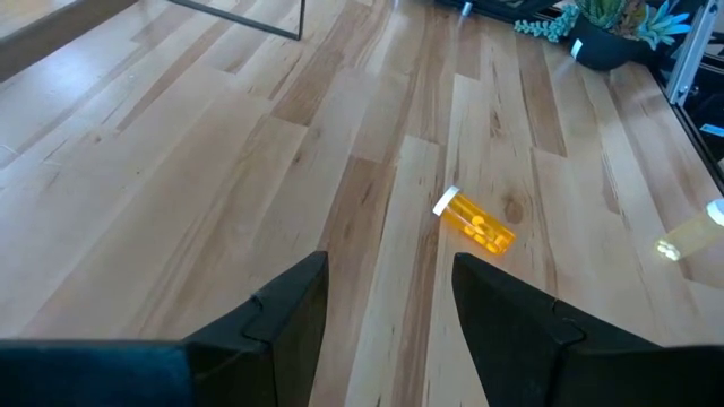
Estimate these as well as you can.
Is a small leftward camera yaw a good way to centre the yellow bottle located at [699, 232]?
no
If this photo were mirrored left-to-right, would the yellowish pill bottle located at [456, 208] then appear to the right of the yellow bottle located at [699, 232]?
yes
